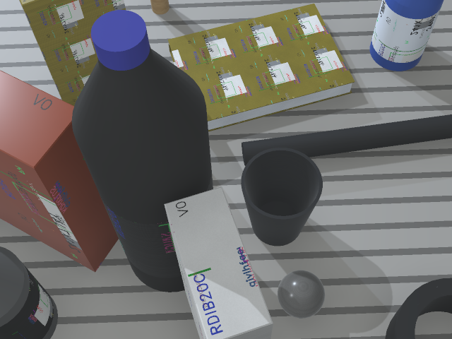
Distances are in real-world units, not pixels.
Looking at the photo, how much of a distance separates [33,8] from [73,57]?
0.263ft

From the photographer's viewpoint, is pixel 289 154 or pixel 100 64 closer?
pixel 100 64

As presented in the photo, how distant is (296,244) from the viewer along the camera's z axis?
604 mm

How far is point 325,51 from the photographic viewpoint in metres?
0.696

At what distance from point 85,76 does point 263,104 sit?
192mm

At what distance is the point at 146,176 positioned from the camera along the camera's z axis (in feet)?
1.269

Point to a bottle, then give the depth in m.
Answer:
(142, 143), 0.371 m

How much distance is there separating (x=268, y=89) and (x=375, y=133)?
124 millimetres

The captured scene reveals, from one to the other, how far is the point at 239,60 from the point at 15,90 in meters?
0.303

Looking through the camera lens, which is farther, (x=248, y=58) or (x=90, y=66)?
(x=248, y=58)

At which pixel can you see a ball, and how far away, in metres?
[301,294], 0.537 metres

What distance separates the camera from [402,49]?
674 millimetres

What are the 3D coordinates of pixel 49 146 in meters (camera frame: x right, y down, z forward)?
(-0.122, -0.016, 0.426)

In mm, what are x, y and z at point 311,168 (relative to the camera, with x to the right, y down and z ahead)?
(77, -1, 553)

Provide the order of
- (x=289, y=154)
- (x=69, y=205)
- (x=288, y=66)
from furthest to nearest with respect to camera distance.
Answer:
1. (x=288, y=66)
2. (x=289, y=154)
3. (x=69, y=205)

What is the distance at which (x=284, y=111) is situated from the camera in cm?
68.3

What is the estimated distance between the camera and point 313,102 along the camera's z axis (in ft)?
2.254

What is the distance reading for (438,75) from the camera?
70.3cm

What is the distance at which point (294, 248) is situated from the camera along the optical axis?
60.3 centimetres
